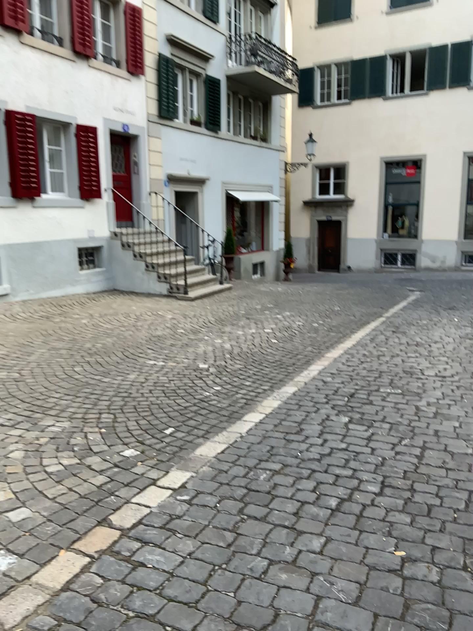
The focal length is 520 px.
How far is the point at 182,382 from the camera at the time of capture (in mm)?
4582

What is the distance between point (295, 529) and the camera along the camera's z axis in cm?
230

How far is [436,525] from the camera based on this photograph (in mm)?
2342

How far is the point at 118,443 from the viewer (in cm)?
322

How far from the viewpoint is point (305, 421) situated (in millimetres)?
3688

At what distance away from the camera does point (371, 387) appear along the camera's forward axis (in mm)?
4488

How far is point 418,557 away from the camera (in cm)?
211

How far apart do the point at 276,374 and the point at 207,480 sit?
2226 millimetres

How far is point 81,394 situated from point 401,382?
2716 millimetres

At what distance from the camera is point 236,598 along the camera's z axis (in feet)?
6.14

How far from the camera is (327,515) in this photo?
2.42m

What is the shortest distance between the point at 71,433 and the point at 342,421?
1.82m

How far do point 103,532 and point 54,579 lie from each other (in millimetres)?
325

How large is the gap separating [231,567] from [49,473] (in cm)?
123

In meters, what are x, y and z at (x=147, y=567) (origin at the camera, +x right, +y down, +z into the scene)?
(-0.35, 0.99, 2.06)

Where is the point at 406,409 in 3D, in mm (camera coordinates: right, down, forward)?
(1258, 711, 3906)

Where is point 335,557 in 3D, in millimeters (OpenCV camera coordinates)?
(392, 977, 2107)
